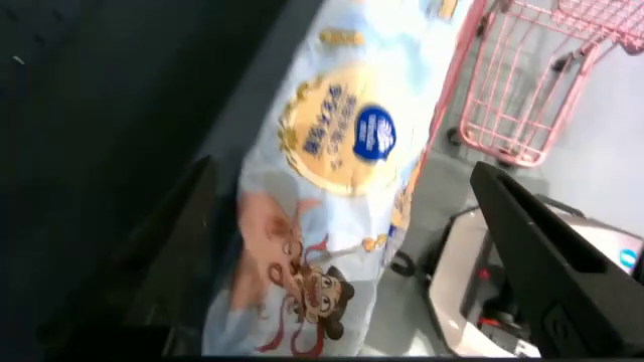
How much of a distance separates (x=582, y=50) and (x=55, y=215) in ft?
5.276

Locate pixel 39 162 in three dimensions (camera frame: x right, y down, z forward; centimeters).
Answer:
(-20.9, -1.9, 24.6)

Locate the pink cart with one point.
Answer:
(456, 60)

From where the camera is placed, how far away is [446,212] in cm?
112.9

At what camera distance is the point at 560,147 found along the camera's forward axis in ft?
3.891

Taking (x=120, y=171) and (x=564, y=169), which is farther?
(x=564, y=169)

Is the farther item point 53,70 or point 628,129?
point 628,129

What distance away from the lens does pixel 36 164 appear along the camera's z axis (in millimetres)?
245

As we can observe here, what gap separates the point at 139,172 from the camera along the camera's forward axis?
0.813 ft

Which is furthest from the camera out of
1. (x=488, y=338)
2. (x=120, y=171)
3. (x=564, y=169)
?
(x=564, y=169)

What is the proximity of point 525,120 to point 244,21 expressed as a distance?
3.992ft

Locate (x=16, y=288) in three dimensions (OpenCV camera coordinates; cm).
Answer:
(-20.7, 6.9, 22.7)

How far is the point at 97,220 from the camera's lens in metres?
0.238

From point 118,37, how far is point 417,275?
3.352 ft

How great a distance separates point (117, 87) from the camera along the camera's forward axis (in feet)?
0.859

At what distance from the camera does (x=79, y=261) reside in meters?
0.231

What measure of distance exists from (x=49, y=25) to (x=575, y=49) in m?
1.593

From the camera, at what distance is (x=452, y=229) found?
3.168 feet
